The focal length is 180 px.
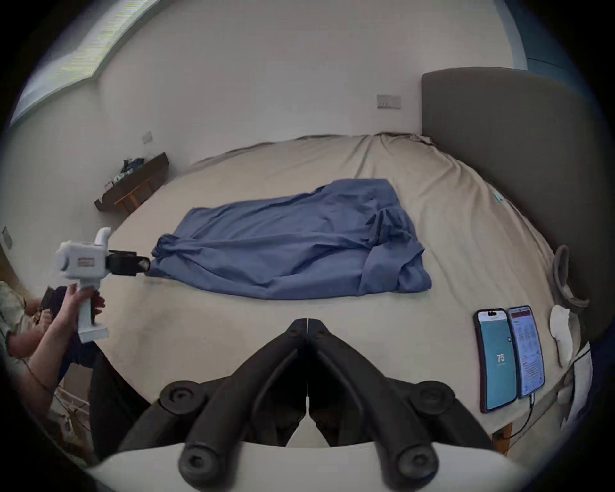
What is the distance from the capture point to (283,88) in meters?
0.942

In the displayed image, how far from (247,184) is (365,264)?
56.1cm

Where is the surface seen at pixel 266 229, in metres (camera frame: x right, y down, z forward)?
(-0.094, -0.040, 0.412)

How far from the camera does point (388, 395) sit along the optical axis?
0.148 feet

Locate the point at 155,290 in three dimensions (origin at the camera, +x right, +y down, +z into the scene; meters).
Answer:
(-0.350, 0.102, 0.317)

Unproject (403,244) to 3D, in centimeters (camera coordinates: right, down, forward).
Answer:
(16.6, -0.4, 28.8)

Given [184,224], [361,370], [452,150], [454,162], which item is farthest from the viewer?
[452,150]

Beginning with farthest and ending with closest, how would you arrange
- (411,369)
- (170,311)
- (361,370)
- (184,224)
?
1. (184,224)
2. (170,311)
3. (411,369)
4. (361,370)

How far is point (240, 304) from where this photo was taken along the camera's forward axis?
27.6 centimetres

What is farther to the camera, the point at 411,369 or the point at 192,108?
the point at 192,108

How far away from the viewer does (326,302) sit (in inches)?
10.23

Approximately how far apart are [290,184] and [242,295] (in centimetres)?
41.1

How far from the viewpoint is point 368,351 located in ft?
0.646

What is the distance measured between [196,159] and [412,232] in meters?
1.793

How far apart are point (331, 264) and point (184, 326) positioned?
280 mm

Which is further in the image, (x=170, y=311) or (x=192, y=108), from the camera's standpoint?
(x=192, y=108)

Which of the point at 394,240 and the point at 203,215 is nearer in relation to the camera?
the point at 394,240

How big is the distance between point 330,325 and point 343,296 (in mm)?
51

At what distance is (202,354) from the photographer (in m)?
0.214

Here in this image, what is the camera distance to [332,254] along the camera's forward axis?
31.6cm

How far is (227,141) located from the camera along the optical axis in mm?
1250

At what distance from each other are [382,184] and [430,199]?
5.71 inches

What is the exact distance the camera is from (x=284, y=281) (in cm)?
28.5
